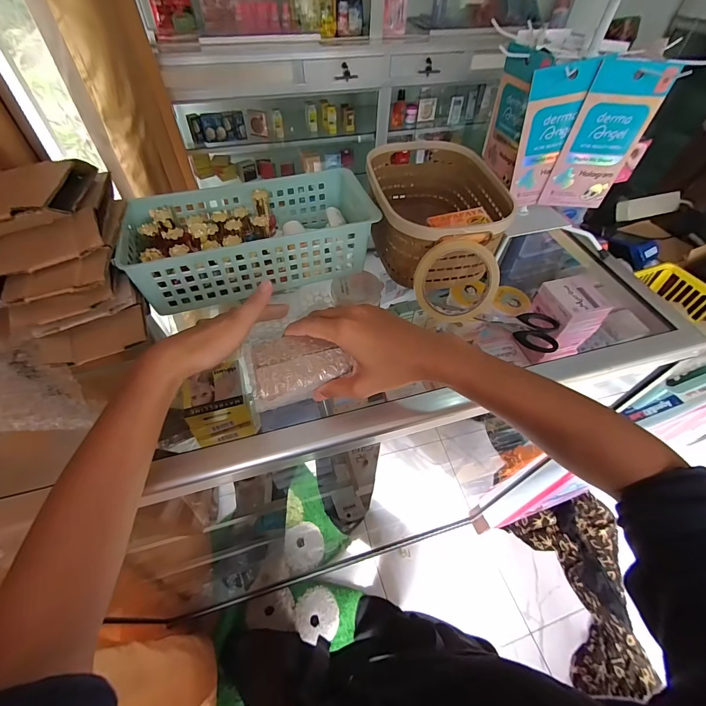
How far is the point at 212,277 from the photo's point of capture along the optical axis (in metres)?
0.410

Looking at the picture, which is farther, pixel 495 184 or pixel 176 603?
pixel 176 603

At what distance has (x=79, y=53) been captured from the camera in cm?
78.9

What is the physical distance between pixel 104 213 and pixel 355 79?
4.977ft

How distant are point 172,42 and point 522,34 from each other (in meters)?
1.677

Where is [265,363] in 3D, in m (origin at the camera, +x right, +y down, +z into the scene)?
(-0.078, 0.010, 0.312)

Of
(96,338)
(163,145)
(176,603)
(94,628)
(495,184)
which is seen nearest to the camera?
(94,628)

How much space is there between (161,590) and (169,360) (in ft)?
3.020

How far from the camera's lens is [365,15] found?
1.487 metres

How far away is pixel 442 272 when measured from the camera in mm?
440

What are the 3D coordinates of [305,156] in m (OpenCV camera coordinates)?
(-0.232, -0.963, 1.717)

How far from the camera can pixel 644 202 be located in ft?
3.073

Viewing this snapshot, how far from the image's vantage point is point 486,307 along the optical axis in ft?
2.221

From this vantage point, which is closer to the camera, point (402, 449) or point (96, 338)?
point (96, 338)

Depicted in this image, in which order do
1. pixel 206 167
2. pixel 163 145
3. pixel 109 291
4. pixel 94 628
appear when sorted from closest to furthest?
pixel 94 628 < pixel 109 291 < pixel 163 145 < pixel 206 167

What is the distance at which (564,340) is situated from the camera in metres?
0.574

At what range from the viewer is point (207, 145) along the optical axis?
5.184 ft

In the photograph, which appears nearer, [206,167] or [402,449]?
[402,449]

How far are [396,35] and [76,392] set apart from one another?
1.941 meters

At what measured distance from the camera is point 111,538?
0.818 feet

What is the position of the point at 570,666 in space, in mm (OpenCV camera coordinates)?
(629, 906, 1010)

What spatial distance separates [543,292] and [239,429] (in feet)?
1.743

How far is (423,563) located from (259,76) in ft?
7.055
